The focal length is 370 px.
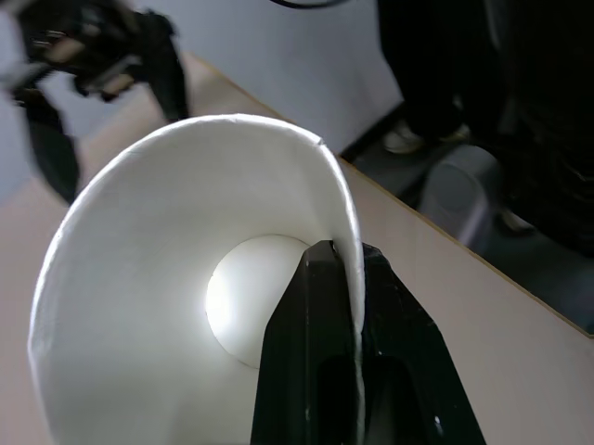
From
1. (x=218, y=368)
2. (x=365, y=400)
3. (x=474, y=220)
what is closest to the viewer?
(x=365, y=400)

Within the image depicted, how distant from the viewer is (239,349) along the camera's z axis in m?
0.127

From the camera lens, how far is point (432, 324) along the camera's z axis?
62 millimetres

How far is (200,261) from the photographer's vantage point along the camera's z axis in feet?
0.408

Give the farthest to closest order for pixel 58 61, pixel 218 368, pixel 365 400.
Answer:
pixel 58 61 > pixel 218 368 > pixel 365 400

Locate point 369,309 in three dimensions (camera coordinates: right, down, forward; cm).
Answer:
(1.2, 1.5, 6.3)

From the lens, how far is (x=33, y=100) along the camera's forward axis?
190 mm

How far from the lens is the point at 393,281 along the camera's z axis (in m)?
0.069

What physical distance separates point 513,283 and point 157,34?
282 millimetres

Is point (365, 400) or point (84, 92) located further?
point (84, 92)

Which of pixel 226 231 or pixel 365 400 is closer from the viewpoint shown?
pixel 365 400

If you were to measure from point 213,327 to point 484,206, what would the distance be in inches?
16.00

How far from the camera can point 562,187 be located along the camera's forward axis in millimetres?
337

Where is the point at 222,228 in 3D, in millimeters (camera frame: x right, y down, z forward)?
(-25, 1, 121)

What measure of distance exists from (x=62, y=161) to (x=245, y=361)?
0.151 metres

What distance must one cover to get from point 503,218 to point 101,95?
1.472ft

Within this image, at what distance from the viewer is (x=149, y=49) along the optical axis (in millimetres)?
201

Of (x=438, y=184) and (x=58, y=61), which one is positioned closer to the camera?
(x=58, y=61)

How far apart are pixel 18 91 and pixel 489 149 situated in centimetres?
44.1

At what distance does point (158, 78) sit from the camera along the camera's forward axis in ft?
0.659

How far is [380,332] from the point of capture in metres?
0.060

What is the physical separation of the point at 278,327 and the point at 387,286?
0.021 m

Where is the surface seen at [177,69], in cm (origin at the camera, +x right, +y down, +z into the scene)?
(-6.9, -9.0, 20.8)
